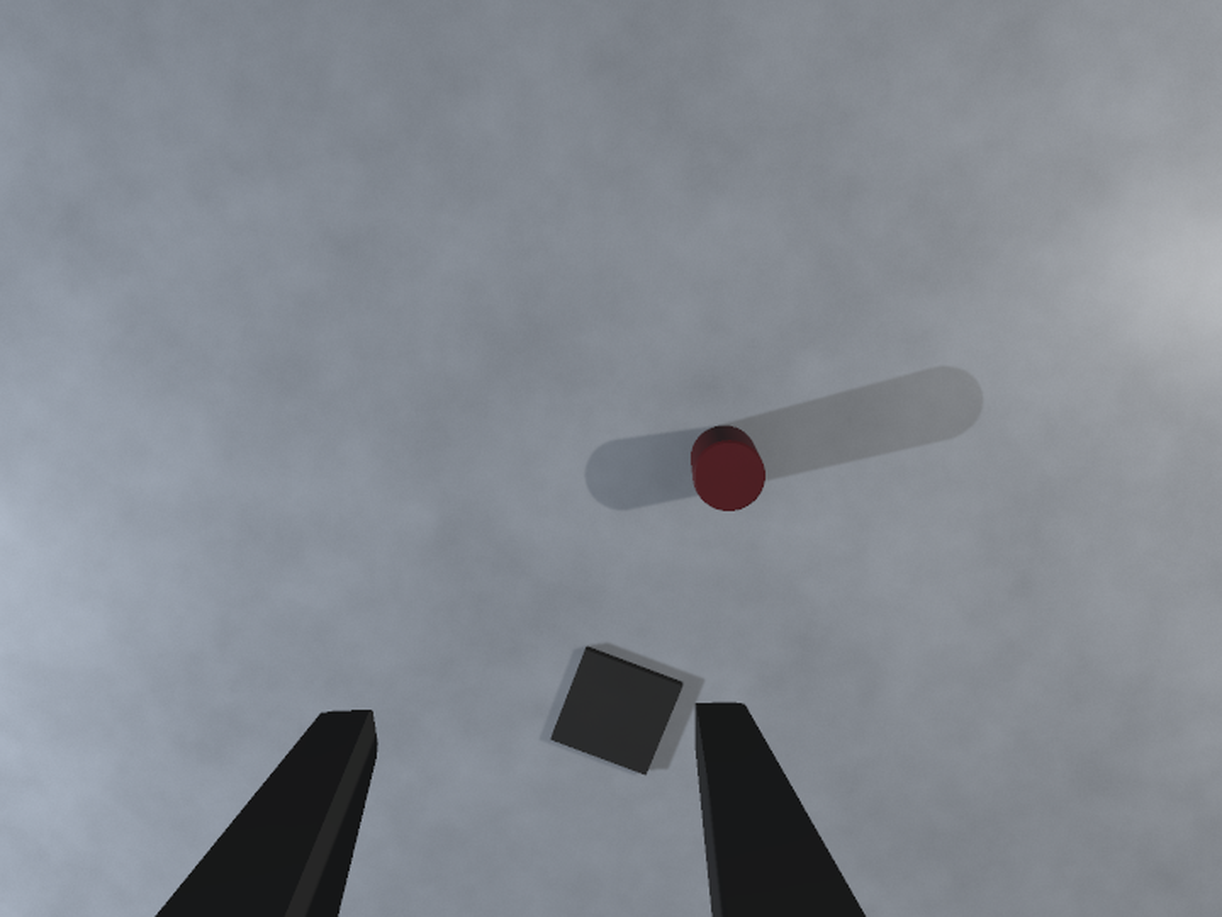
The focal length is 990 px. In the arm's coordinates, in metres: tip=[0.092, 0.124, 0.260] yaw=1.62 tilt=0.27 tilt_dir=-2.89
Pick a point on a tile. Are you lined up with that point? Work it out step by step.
Tile: pixel (616, 710)
Where the gripper would land: (635, 386)
Gap right in the image ≈ -0.012 m
Gap up in the image ≈ -0.153 m
Image right, in the arm's axes = (cos(yaw), sin(yaw)) = (cos(1.62), sin(1.62)) = (-0.049, 0.999)
Image up, in the arm's axes = (-sin(yaw), cos(yaw)) = (-0.999, -0.049)
Move = gap right × image right + gap up × image up = -0.012 × (-0.049, 0.999) + (-0.153) × (-0.999, -0.049) = (0.153, -0.004) m
Goal = tip + move = (0.092, 0.124) + (0.153, -0.004) = (0.245, 0.120) m
Distance to move = √(0.153² + (-0.004)²) = 0.153 m
Lined up (within 0.02 m)? 0.153 ≥ 0.02, so no
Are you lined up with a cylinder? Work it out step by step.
Cylinder: pixel (727, 469)
Where the gripper would land: (635, 386)
Gap right in the image ≈ 0.039 m
Gap up in the image ≈ -0.030 m
Image right, in the arm's axes = (cos(yaw), sin(yaw)) = (cos(1.62), sin(1.62)) = (-0.049, 0.999)
Image up, in the arm's axes = (-sin(yaw), cos(yaw)) = (-0.999, -0.049)
Move = gap right × image right + gap up × image up = 0.039 × (-0.049, 0.999) + (-0.030) × (-0.999, -0.049) = (0.028, 0.040) m
Goal = tip + move = (0.092, 0.124) + (0.028, 0.040) = (0.120, 0.164) m
Distance to move = √(0.028² + 0.040²) = 0.049 m
Lined up (within 0.02 m)? 0.049 ≥ 0.02, so no
